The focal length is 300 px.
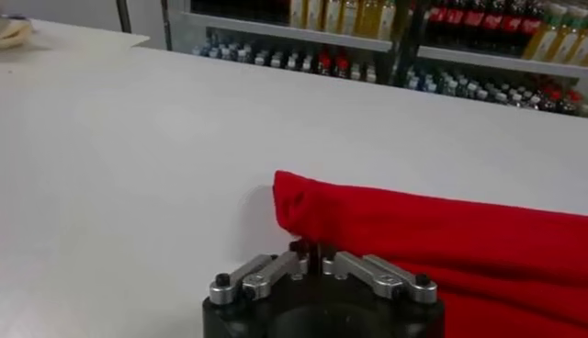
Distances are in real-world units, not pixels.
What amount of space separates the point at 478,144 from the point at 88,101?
1.769 feet

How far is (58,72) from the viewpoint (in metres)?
0.47

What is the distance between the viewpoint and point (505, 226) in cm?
27.8

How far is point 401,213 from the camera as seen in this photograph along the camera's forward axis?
0.28 m

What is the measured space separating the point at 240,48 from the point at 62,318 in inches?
56.29

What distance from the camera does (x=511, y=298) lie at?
0.22 metres

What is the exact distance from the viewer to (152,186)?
288 millimetres

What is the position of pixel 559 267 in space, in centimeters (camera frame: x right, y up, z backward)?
(21.5, -7.6, -24.3)

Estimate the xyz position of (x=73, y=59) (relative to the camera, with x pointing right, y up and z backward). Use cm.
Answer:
(-38.2, 19.9, -52.1)

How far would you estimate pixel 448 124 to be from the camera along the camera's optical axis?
46.1cm

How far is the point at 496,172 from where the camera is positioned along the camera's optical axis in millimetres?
370

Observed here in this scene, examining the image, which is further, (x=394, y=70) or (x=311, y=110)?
(x=394, y=70)

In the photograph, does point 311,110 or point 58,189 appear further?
point 311,110

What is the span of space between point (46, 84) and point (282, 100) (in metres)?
0.34

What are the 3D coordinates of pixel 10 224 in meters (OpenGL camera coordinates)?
(-0.225, -0.040, -0.238)

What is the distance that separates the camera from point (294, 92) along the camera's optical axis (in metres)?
0.50

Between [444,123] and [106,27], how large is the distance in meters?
2.25

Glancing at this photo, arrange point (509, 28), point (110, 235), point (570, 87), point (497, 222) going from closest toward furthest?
point (110, 235) < point (497, 222) < point (509, 28) < point (570, 87)

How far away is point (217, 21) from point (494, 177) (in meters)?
1.23

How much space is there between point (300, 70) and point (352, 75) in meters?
0.23

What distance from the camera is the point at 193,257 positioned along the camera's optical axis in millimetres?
231

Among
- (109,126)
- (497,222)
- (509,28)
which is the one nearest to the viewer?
(497,222)

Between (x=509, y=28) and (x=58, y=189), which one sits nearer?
(x=58, y=189)
